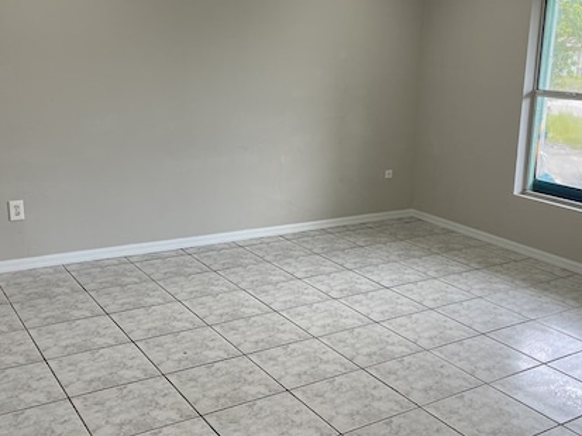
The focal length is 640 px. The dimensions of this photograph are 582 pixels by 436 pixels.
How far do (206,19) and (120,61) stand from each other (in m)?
0.66

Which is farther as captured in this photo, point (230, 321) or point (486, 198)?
point (486, 198)

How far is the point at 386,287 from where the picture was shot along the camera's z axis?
13.0ft

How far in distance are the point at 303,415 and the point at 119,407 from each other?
73 centimetres

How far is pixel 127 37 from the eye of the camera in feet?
13.5

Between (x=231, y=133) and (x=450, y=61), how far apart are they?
187cm

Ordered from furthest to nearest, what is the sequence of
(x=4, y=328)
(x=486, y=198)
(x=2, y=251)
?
(x=486, y=198) > (x=2, y=251) > (x=4, y=328)

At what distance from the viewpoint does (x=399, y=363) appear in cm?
300

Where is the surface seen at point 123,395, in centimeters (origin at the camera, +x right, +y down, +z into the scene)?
(-68, 72, 270)

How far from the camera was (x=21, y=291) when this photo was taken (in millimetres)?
3793

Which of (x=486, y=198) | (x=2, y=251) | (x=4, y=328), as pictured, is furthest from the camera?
(x=486, y=198)

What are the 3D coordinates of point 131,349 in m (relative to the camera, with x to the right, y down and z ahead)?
(-0.74, 0.61, 3.11)

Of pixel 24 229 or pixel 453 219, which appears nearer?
pixel 24 229

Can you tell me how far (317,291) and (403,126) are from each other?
2.11 m

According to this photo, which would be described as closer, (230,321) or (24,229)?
(230,321)

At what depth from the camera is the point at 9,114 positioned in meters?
3.89

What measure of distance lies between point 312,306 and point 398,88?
2416 millimetres

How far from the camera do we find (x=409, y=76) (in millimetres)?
5323

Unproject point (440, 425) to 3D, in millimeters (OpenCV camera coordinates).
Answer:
(584, 806, 2502)

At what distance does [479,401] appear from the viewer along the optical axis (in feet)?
8.76

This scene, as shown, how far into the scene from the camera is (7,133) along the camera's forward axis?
3.90 m

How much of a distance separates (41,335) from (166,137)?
1643 mm

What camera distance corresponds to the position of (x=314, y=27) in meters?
4.77
